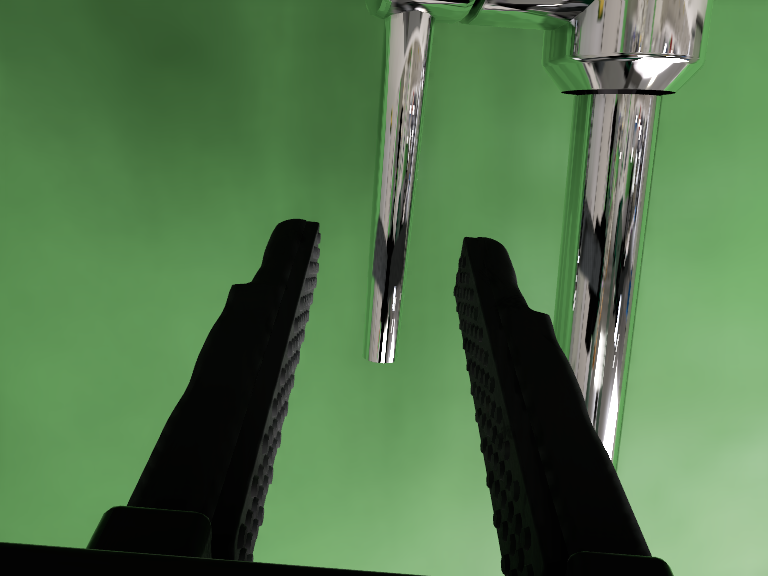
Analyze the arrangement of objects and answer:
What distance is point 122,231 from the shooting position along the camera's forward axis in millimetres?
221

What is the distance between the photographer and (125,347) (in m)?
0.23

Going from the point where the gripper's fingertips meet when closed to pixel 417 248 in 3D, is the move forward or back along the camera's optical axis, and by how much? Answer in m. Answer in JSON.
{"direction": "forward", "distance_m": 0.081}

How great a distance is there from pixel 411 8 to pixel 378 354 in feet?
0.29

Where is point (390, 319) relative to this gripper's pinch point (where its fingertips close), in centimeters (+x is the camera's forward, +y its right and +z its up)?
(0.2, 0.0, -1.6)

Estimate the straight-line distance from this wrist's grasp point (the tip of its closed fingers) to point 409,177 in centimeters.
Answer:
2.2

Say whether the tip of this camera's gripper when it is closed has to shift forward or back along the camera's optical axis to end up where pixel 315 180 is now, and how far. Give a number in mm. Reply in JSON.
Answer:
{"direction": "forward", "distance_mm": 65}

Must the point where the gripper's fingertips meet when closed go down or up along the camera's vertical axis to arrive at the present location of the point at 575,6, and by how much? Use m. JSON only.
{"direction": "up", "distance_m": 0.061}

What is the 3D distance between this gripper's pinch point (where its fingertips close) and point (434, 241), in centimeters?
8.5

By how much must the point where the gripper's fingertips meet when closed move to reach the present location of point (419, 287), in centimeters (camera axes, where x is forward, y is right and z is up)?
(8.5, 1.3, -0.8)

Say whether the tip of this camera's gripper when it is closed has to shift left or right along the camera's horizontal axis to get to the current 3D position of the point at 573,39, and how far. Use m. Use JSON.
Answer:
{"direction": "right", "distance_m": 0.047}

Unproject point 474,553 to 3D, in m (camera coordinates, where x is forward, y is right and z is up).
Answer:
(0.291, 0.041, -0.122)

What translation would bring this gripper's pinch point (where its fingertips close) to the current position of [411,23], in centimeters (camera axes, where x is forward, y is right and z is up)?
(-1.6, 0.5, 5.5)

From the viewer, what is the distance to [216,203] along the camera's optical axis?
0.743ft

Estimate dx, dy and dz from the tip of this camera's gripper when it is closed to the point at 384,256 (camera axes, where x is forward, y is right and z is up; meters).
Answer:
(-0.002, -0.001, 0.000)

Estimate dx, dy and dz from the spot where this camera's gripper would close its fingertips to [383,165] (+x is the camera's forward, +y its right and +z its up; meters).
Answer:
(-0.007, -0.001, 0.023)

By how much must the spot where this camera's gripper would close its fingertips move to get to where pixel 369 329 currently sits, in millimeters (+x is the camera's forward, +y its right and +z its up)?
(4, -5, -19)

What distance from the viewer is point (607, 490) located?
88 millimetres
